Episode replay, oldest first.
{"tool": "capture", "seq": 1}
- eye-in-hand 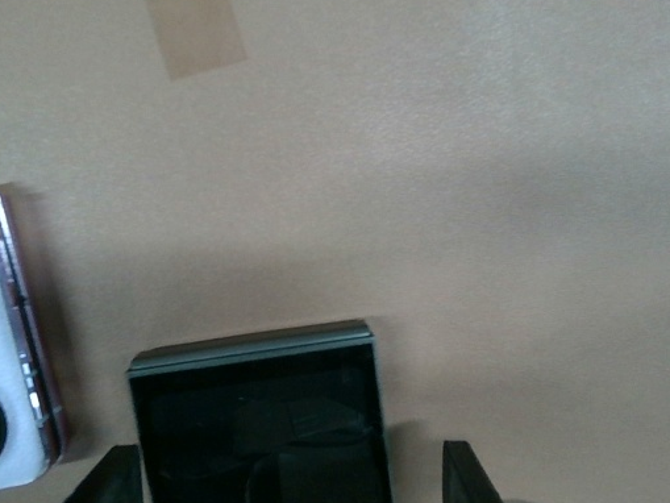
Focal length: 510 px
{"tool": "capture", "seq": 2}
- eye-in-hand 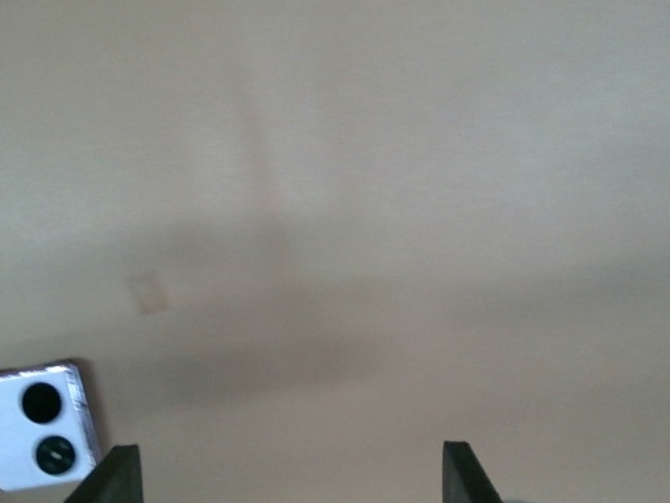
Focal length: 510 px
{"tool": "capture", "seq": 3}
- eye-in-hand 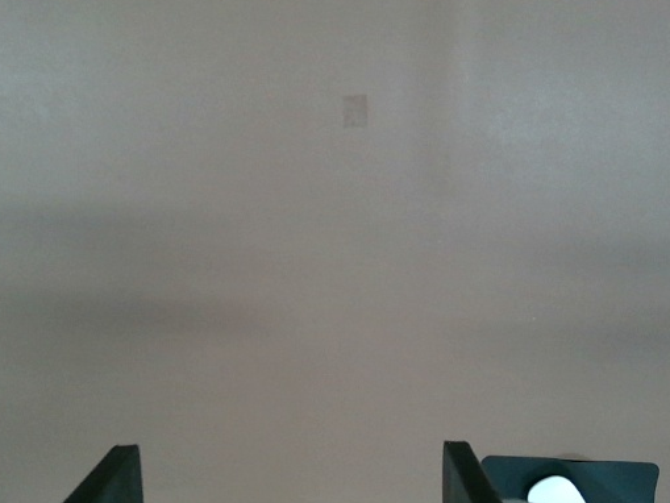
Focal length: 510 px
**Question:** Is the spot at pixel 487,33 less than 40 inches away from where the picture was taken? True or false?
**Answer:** true

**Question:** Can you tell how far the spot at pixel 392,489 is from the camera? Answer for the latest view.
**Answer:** 22.1 inches

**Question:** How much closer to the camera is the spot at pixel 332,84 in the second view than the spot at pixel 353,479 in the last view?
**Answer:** 8.6 inches

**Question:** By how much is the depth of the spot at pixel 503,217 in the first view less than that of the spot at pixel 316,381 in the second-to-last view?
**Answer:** 8.0 inches

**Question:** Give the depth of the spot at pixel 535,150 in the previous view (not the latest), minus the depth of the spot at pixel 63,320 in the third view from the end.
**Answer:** 7.4 inches

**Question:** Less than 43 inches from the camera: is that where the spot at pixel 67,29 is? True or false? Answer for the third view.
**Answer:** true

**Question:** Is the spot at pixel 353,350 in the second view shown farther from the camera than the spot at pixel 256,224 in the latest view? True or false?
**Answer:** false

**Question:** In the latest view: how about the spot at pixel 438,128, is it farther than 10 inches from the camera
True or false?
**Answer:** true

